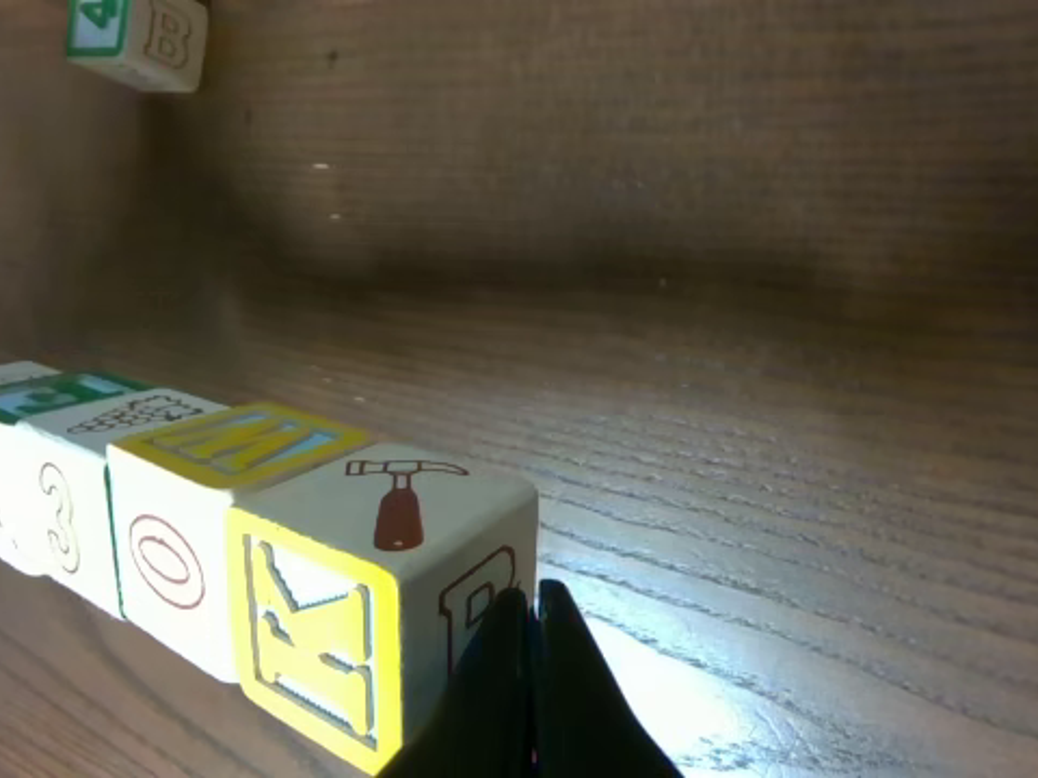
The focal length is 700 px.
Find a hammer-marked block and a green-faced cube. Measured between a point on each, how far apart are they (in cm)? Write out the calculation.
Hammer-marked block: at (379, 547), depth ≈ 8.4 cm
Green-faced cube: at (135, 39), depth ≈ 21.7 cm
Difference across the image ≈ 16.3 cm
Depth difference = 21.7 − 8.4 = 13.3 cm
Straight-line distance = √(difference across the image² + depth difference²) = √(16.3² + 13.3²) = 21.0 cm
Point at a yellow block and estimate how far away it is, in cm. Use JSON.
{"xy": [316, 651], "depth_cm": 8.8}
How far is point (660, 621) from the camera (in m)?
0.180
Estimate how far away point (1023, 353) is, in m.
0.148
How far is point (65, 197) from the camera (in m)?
0.274
